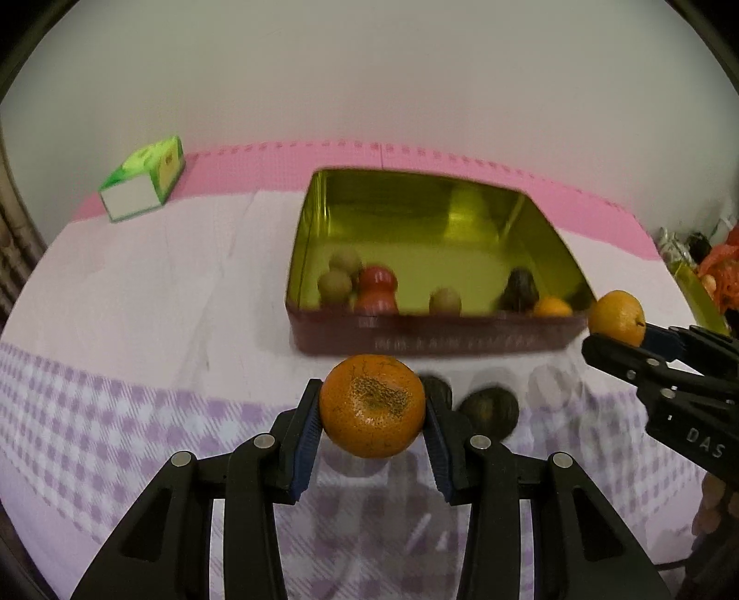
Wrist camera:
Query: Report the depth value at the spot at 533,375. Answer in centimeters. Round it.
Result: 19 cm.
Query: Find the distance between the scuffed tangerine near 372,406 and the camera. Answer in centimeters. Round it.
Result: 9 cm.
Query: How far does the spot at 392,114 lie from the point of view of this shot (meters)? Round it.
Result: 0.38 m.
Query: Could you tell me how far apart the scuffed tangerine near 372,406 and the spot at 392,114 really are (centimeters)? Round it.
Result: 43 cm.
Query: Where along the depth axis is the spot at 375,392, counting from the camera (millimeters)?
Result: 96 mm.
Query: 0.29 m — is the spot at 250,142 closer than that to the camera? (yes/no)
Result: No.
